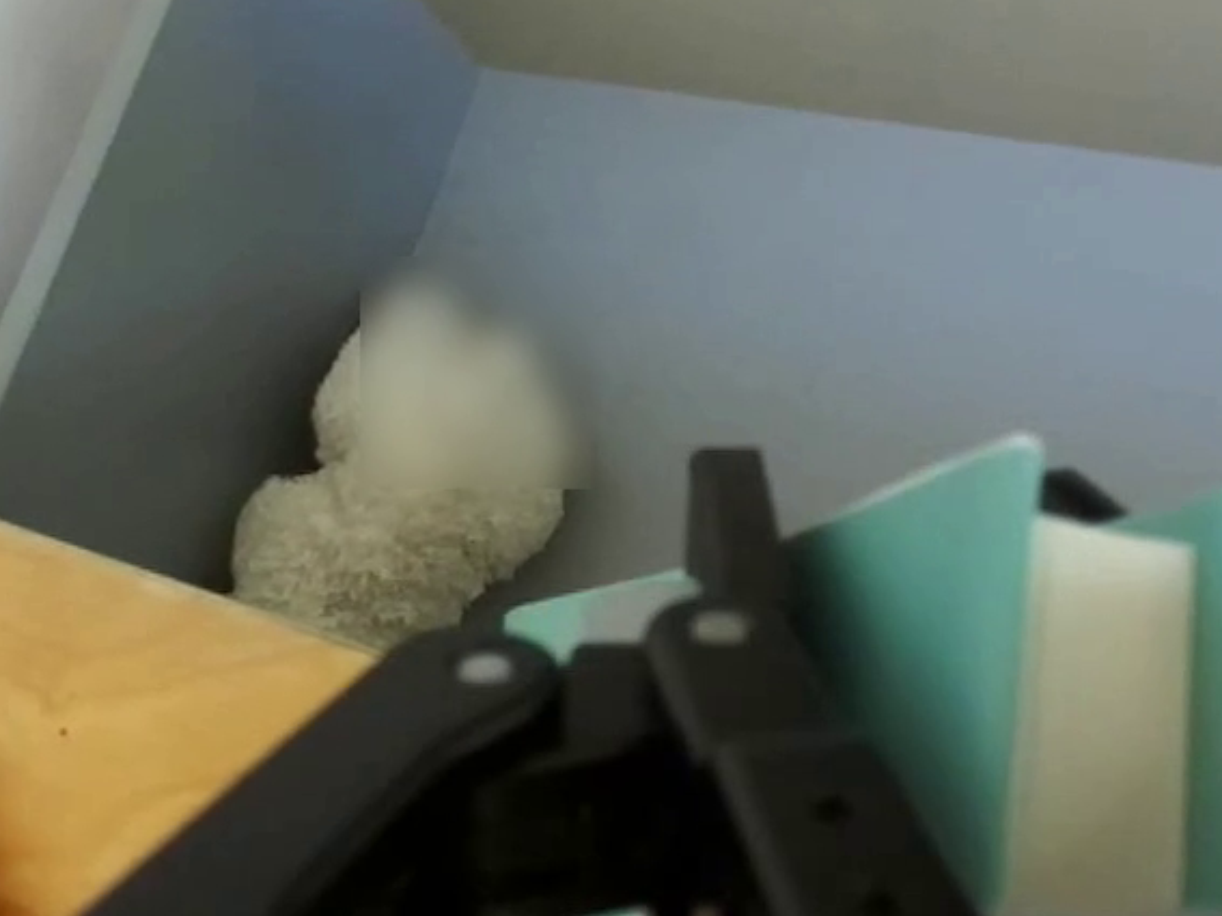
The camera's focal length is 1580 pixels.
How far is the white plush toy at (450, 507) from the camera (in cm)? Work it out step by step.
Actual span ≈ 8.1 cm
Edge pixels: (316, 426), (530, 556)
Span in pixels = √((530 − 316)² + (556 − 426)²) = 250 px
Depth = focal length × actual span / span in pixels = 1580 × 8.1 / 250 = 51.2 cm
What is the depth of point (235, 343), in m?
0.52
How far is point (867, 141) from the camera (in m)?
0.54
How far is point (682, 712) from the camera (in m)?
0.12
